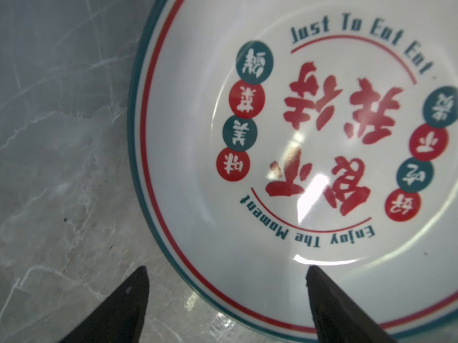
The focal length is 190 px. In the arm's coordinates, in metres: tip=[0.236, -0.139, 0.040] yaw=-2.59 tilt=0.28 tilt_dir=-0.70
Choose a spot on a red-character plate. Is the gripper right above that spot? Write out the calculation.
Red-character plate: at (331, 149)
Spot straight below the gripper: (228, 254)
Error right in the picture ~ 0.053 m
Error up in the picture ~ 0.056 m
Picture right, in the arm's axes = (cos(yaw), sin(yaw)) = (cos(-2.59), sin(-2.59)) = (-0.852, -0.524)
Picture up, in the arm's axes = (-sin(yaw), cos(yaw)) = (0.524, -0.852)
Move = error right * picture right + error up * picture up = 0.053 * (-0.852, -0.524) + 0.056 * (0.524, -0.852) = (-0.016, -0.075) m
Goal = tip + move = (0.236, -0.139) + (-0.016, -0.075) = (0.220, -0.214) m
Length of the move = sqrt((-0.016)**2 + (-0.075)**2) = 0.077 m
Lined up (within 0.02 m)? 0.077 >= 0.02, so no
